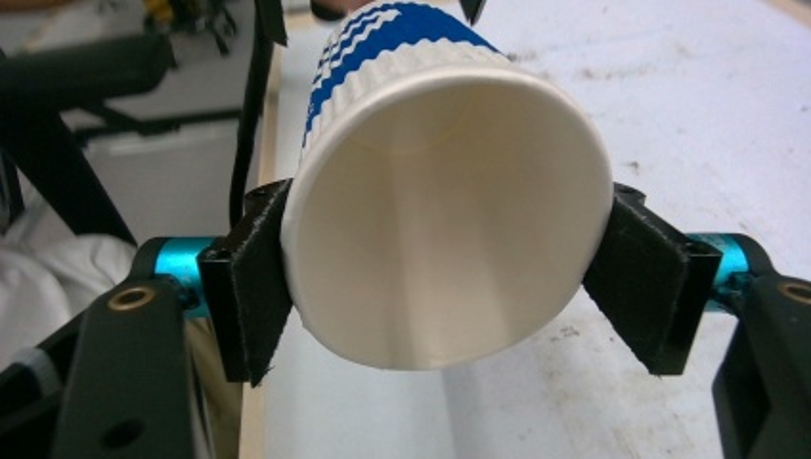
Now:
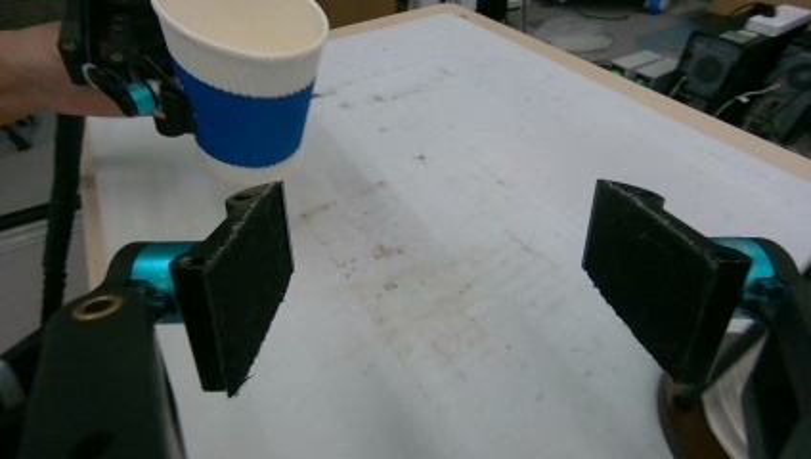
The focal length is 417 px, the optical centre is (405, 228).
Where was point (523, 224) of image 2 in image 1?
hidden
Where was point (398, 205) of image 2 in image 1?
hidden
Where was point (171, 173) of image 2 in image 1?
hidden
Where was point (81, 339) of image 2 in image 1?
on the gripper
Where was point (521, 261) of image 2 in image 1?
hidden
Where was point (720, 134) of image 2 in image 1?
out of view
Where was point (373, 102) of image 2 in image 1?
[581, 78]
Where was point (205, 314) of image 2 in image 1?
on the gripper
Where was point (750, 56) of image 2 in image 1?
out of view
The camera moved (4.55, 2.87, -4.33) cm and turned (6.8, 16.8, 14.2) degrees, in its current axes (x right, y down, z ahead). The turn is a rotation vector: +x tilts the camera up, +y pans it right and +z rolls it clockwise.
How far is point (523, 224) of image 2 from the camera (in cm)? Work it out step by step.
Match in image 1: hidden, so can't triangulate
Estimated depth ≈ 31.4 cm
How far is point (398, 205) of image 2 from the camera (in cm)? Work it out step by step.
Match in image 1: hidden, so can't triangulate
Estimated depth ≈ 33.3 cm
